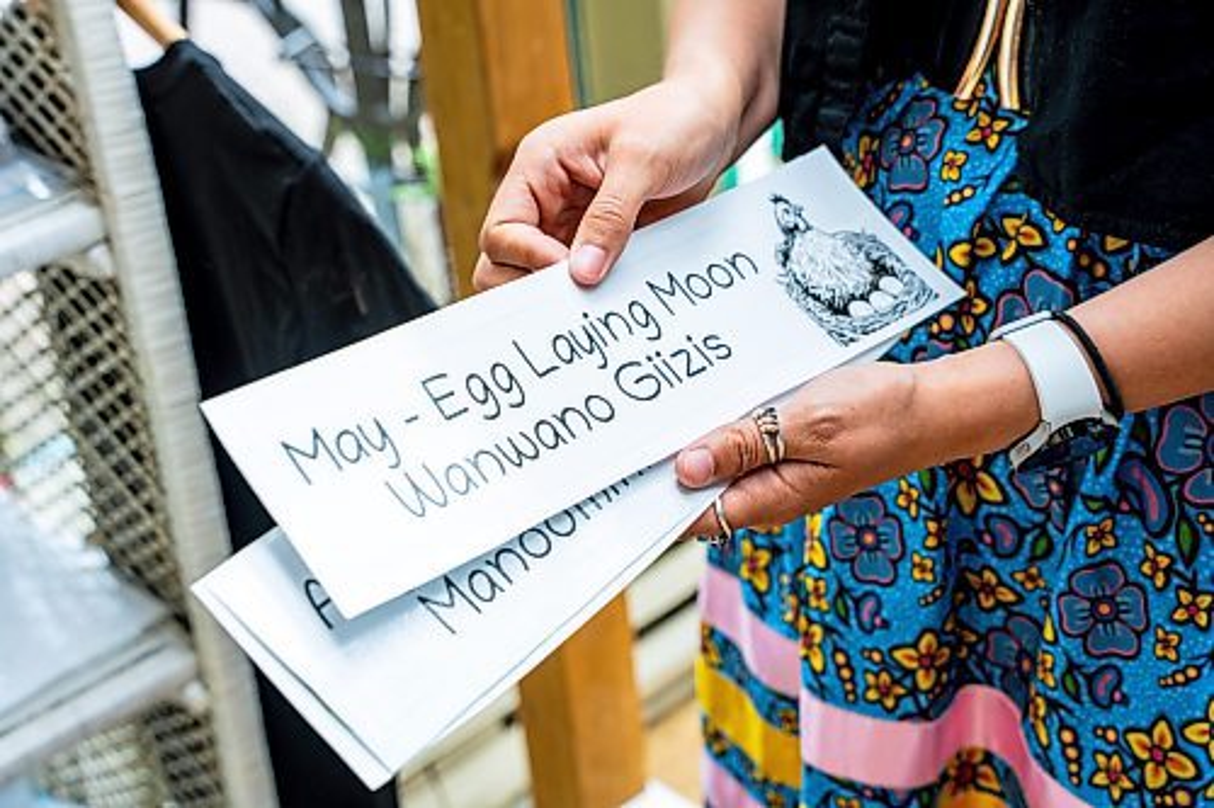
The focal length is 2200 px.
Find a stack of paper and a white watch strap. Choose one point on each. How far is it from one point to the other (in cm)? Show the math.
Stack of paper: at (530, 450), depth ≈ 91.8 cm
White watch strap: at (1054, 382), depth ≈ 90.1 cm
Difference in the image plane ≈ 21.7 cm
Depth difference = 91.8 - 90.1 = 1.7 cm
Distance = √(difference in the image plane² + depth difference²) = √(21.7² + 1.7²) = 21.8 cm
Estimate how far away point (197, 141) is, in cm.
110.5
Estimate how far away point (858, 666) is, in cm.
106.7
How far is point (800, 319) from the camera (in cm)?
98.6
